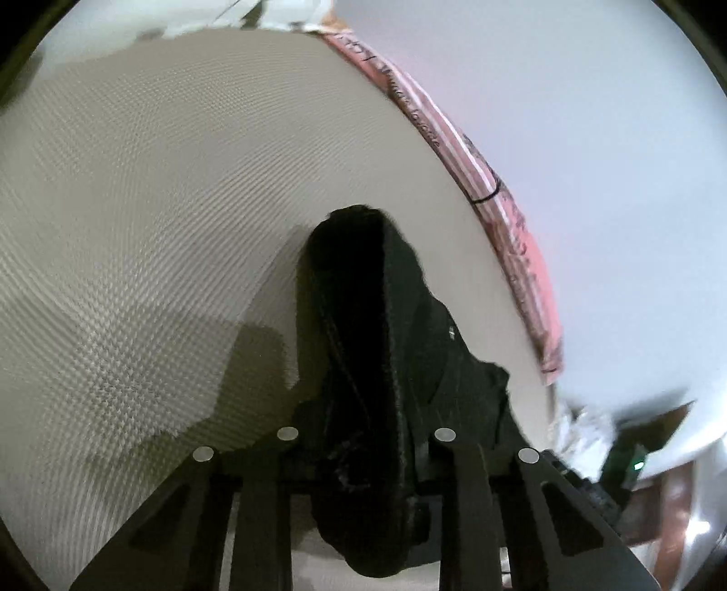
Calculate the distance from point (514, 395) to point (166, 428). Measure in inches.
I'd say 21.8 inches.
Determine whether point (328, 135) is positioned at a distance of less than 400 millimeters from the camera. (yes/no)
yes
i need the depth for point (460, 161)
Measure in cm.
I'd estimate 40.6 centimeters.
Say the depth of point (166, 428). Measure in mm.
The camera is 91 millimeters from point (166, 428).
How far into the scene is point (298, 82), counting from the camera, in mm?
Depth: 210 millimeters.
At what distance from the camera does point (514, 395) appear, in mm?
476 millimeters or so.
